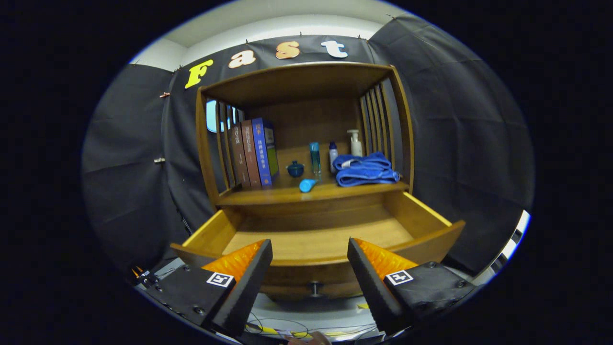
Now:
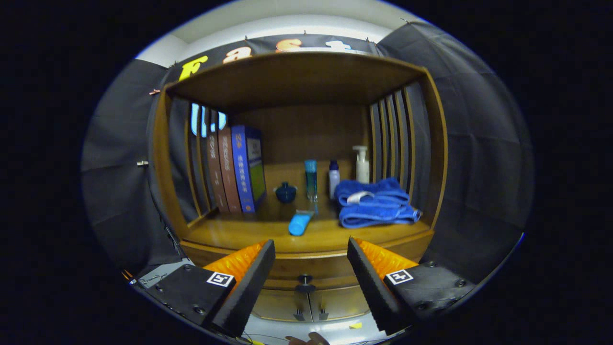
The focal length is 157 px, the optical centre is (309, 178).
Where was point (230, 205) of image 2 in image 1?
[251, 180]
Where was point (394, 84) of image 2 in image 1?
[373, 80]
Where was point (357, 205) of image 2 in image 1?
[349, 168]
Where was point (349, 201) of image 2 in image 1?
[343, 166]
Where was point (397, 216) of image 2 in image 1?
[380, 176]
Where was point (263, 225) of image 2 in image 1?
[279, 190]
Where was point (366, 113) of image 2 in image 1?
[357, 104]
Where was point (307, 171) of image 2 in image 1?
[312, 151]
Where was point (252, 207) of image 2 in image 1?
[269, 180]
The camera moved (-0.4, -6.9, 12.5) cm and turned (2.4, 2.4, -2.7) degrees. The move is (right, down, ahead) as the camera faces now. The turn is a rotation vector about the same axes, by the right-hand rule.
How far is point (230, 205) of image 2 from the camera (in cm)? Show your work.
In image 1: (251, 180)
Lens distortion: too large to triangulate
Estimated depth ≈ 40.2 cm
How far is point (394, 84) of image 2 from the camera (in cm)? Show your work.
In image 1: (373, 80)
Lens distortion: too large to triangulate
Estimated depth ≈ 27.4 cm
